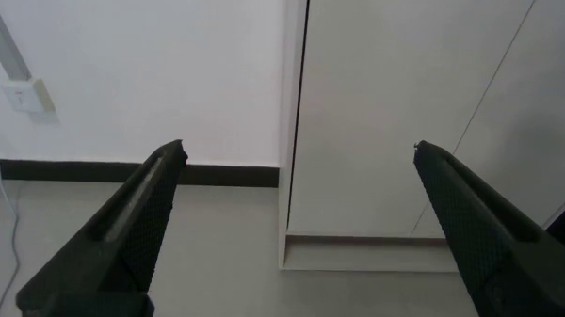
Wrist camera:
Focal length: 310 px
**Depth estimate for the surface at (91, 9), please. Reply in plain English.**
Around 0.630 metres.

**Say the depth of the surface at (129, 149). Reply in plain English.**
Maybe 0.833 metres.

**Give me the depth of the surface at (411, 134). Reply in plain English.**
Approximately 0.496 metres.

